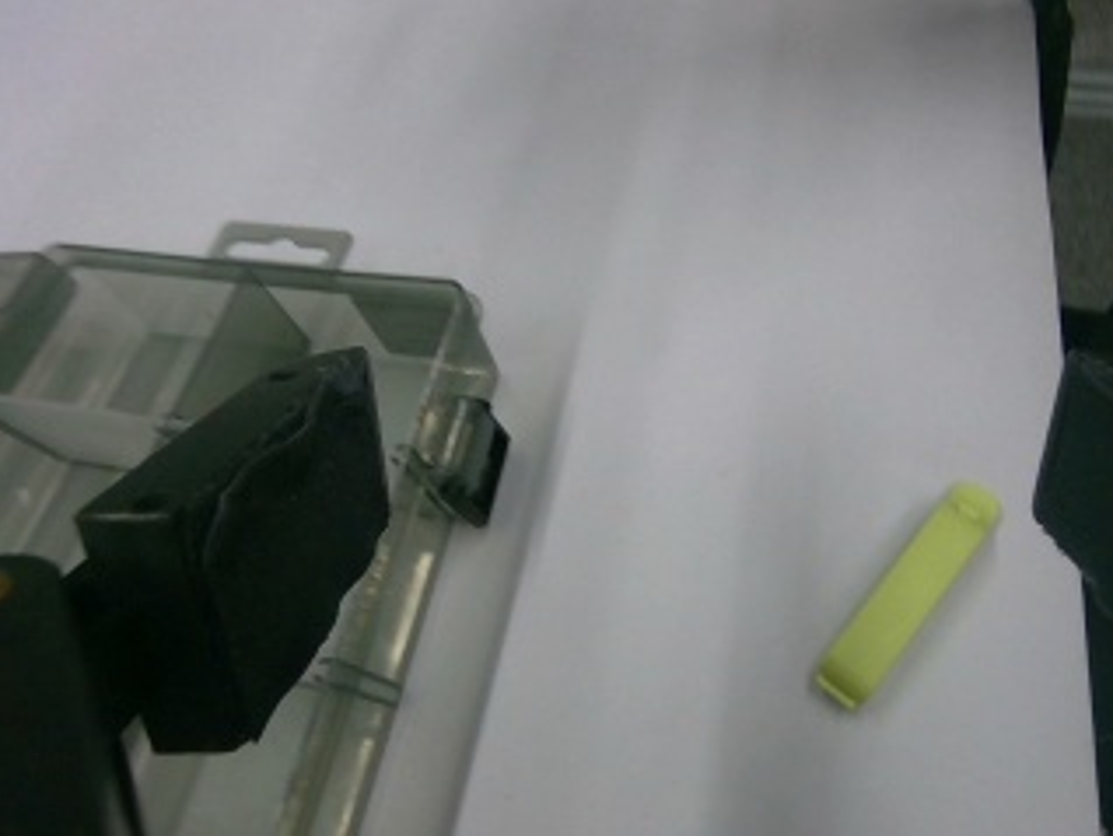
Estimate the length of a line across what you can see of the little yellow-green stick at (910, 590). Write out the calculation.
True size ≈ 6.4 cm
Opposite edges: (834, 695), (982, 491)
Apparent size = √((982 − 834)² + (695 − 491)²) = 252 px
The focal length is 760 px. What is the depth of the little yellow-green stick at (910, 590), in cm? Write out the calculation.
Distance = focal length × true size / apparent size = 760 × 6.4 / 252 = 19.3 cm
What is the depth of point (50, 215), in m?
0.282
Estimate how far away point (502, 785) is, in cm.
17.7
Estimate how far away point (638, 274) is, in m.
0.246
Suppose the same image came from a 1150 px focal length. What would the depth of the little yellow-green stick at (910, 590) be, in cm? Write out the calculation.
Distance = focal length × true size / apparent size = 1150 × 6.4 / 252 = 29.2 cm
